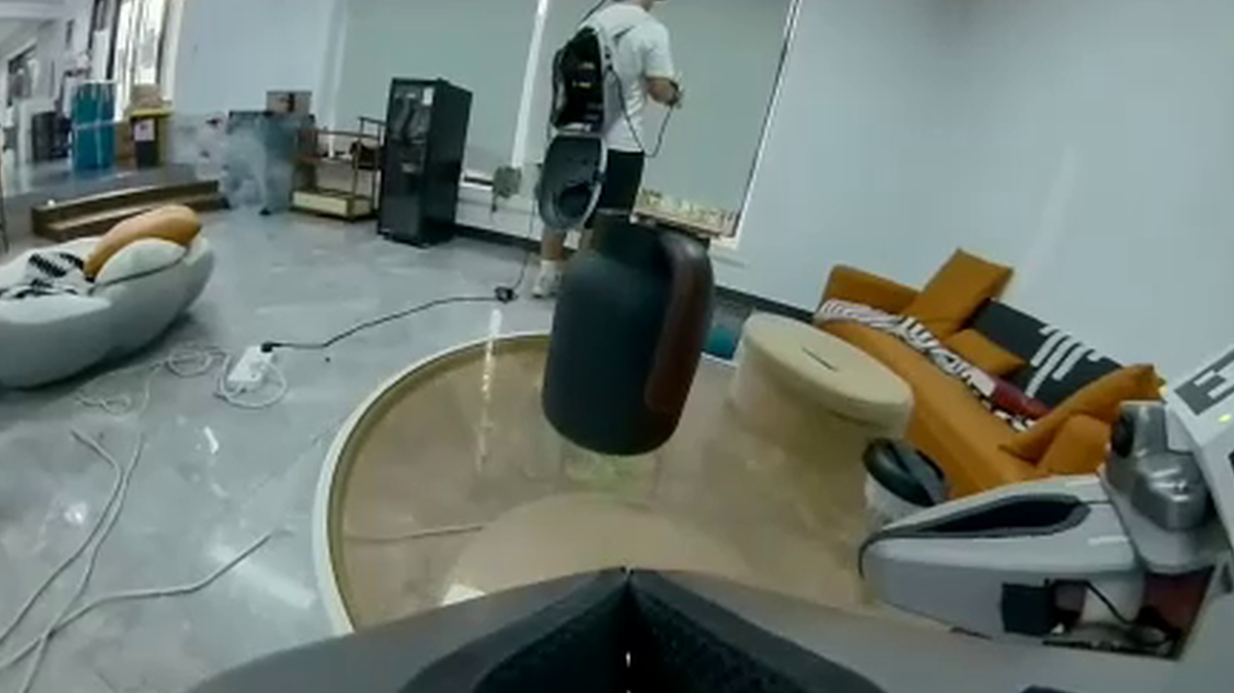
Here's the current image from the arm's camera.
<question>Looking at this picture, how long is the teapot?</question>
<answer>~185 millimeters</answer>
<question>Between the person and the teapot, which is at greater depth?</question>
<answer>The person</answer>
<question>How far is it from the person @ [617, 101] over to the teapot @ [625, 336]?</question>
<answer>~1805 millimeters</answer>
